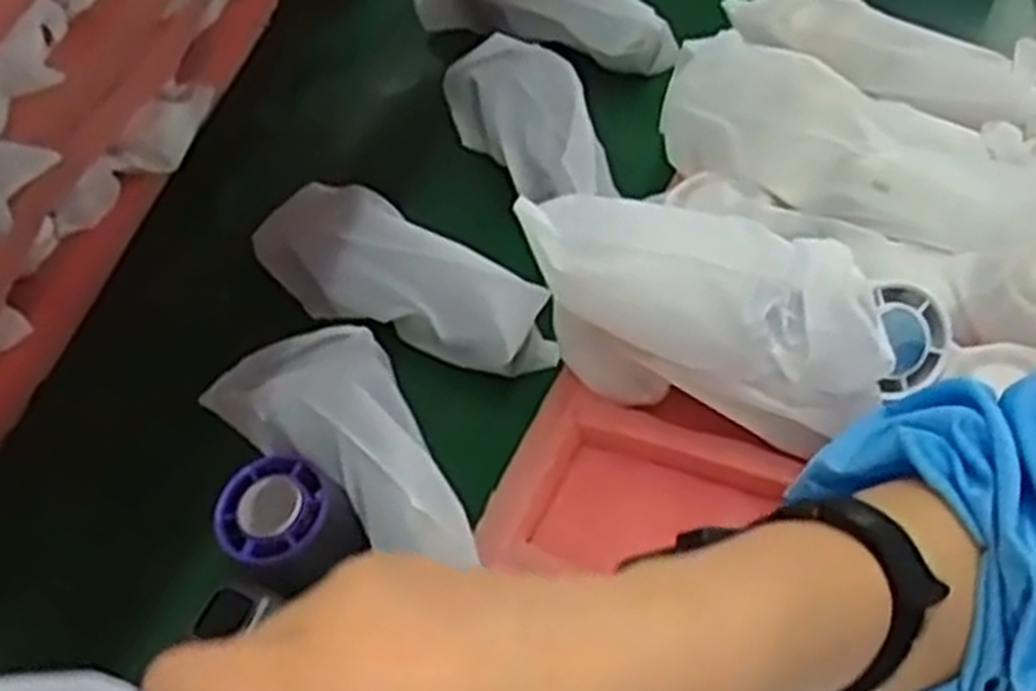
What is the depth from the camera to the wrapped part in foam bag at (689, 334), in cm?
46.3
